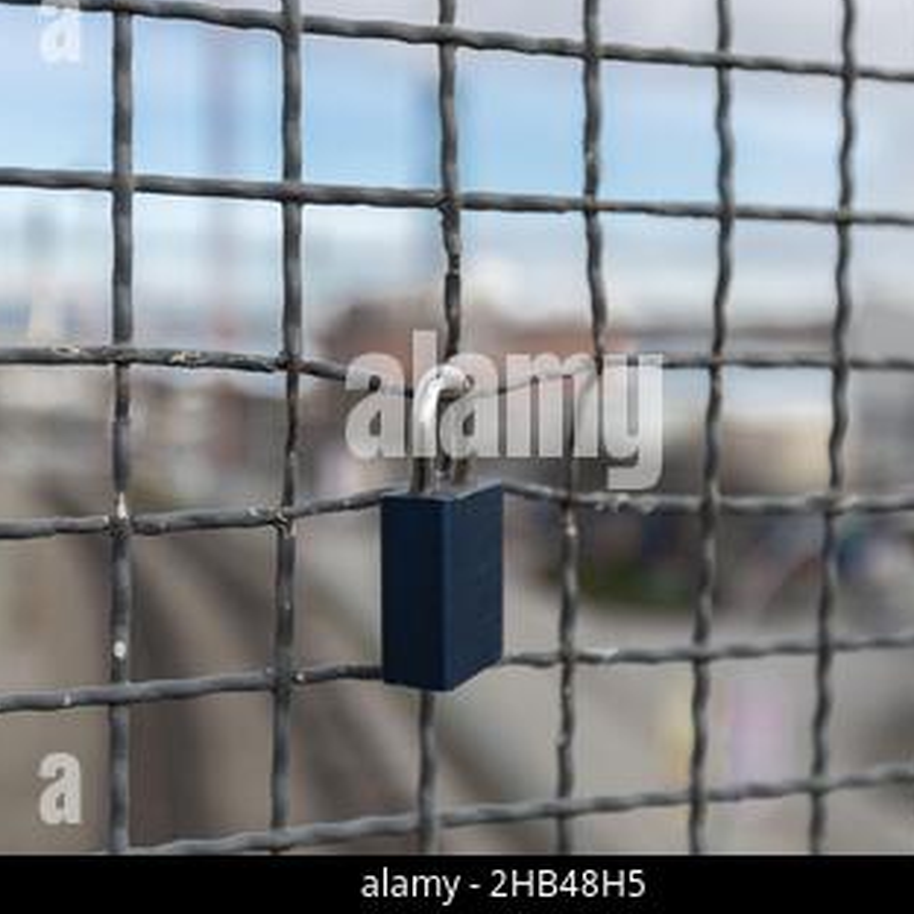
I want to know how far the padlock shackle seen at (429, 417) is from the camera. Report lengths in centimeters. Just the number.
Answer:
48.2
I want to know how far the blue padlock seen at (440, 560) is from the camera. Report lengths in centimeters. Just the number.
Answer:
47.3
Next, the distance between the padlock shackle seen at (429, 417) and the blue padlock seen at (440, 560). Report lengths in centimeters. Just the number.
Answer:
3.3
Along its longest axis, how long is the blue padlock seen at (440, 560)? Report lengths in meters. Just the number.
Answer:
0.072
